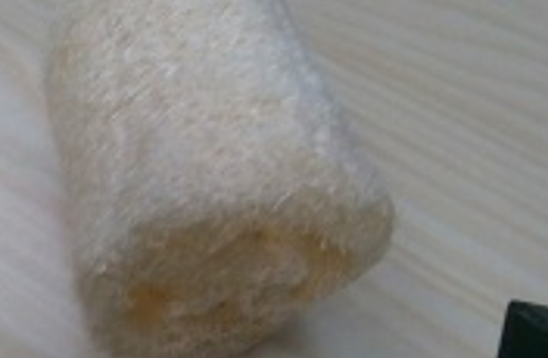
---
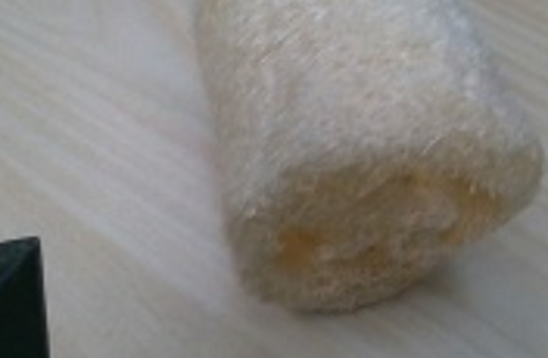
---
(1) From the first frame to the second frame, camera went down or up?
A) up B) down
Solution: B
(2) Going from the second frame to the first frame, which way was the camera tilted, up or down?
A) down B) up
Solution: B
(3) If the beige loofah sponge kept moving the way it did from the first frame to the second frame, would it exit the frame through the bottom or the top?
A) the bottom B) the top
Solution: B
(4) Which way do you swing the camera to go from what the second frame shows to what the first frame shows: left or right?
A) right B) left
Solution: A
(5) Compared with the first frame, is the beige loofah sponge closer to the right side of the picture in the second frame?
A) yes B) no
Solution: A
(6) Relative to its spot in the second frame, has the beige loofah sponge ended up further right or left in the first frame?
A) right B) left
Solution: B
